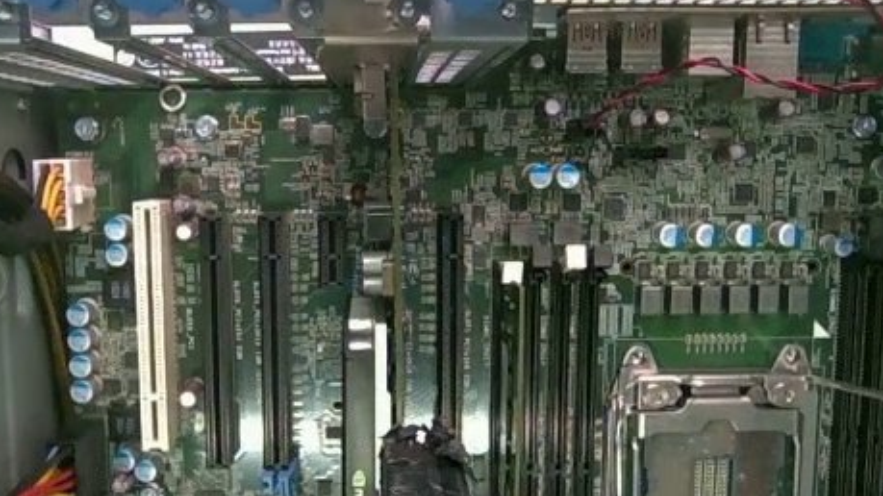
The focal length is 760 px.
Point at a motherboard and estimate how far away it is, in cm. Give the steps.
Location: (603, 302)
Edges: (71, 299), (844, 318)
Apparent size = sqrt((844 - 71)**2 + (318 - 299)**2) = 773 px
Real size ~ 27.5 cm
Distance from the camera = focal length * real size / apparent size = 760 * 27.5 / 773 = 27.0 cm
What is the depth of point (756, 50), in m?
0.231
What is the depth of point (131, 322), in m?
0.267
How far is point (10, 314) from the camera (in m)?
0.242
